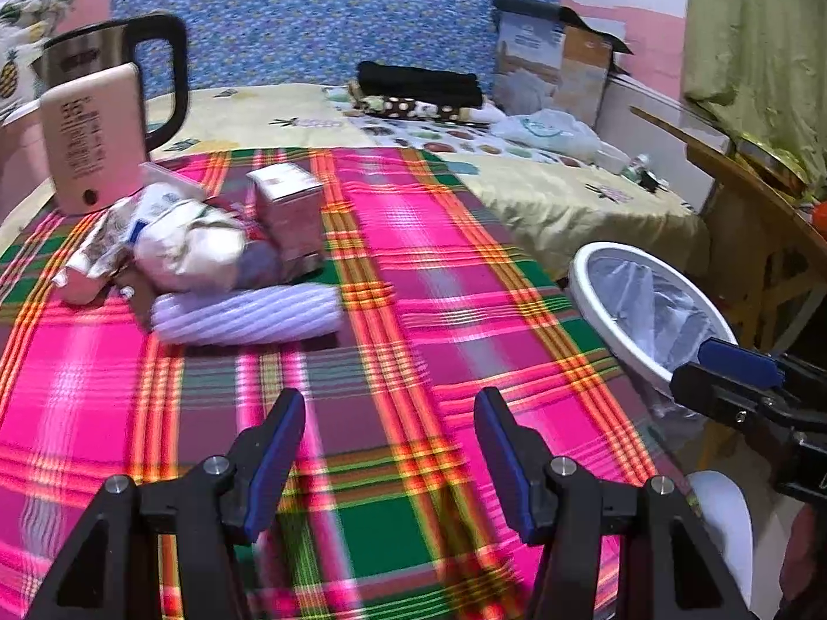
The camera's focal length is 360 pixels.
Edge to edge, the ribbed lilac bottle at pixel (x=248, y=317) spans 3 cm.
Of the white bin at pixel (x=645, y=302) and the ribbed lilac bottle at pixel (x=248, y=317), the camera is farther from the white bin.
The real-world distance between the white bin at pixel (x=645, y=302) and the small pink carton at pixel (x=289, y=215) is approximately 45 cm.
